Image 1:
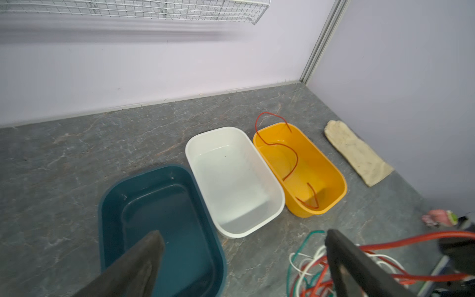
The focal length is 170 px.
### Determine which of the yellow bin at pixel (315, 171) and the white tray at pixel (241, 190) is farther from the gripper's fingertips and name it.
The yellow bin.

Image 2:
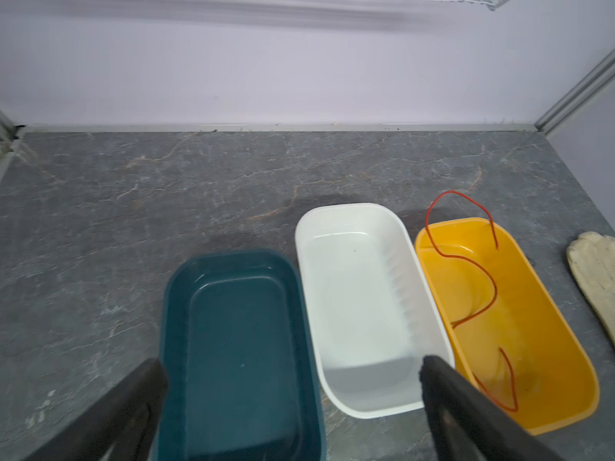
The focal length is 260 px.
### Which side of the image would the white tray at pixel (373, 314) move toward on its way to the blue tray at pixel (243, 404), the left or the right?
Left.

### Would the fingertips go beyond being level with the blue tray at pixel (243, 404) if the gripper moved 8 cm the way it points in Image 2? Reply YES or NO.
NO.

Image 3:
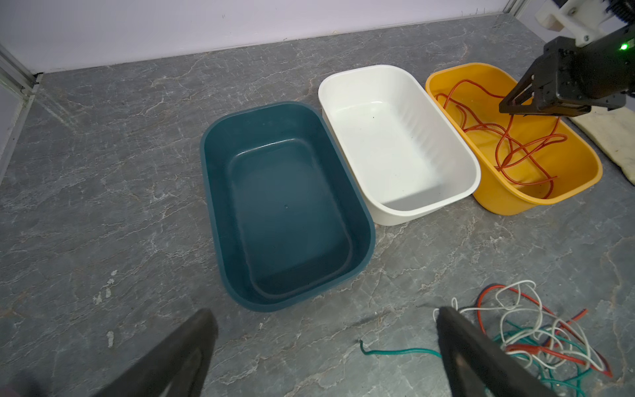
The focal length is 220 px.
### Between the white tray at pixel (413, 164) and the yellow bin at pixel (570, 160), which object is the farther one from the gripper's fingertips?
The yellow bin.

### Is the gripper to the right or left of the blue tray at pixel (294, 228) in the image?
Right.

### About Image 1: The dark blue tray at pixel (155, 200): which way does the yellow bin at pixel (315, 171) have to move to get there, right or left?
Left.

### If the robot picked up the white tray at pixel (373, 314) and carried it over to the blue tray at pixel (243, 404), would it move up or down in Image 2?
Down.

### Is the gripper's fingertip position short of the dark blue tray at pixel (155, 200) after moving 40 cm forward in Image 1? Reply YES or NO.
NO.

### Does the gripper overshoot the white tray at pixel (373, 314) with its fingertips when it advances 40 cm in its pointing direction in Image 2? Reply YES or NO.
YES.

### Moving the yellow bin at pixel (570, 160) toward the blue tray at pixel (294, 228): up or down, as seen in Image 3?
Down.

